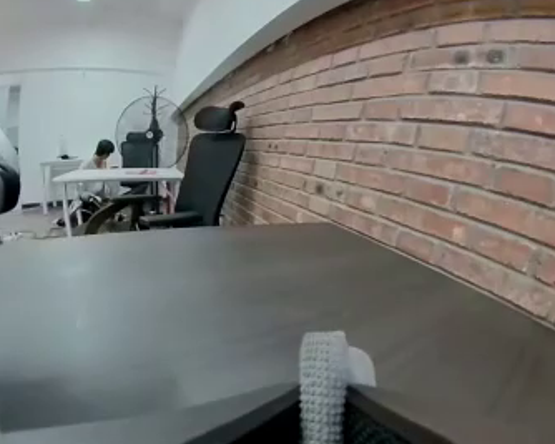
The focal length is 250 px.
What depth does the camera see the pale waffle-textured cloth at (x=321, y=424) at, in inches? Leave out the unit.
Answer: 2.9
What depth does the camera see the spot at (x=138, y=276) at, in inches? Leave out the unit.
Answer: 13.0
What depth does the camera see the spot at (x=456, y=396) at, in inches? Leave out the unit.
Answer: 6.0
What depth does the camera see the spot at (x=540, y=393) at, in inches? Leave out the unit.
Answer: 5.2
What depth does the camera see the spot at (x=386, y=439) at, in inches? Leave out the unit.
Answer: 2.1
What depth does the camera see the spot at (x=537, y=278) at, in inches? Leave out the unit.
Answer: 10.6
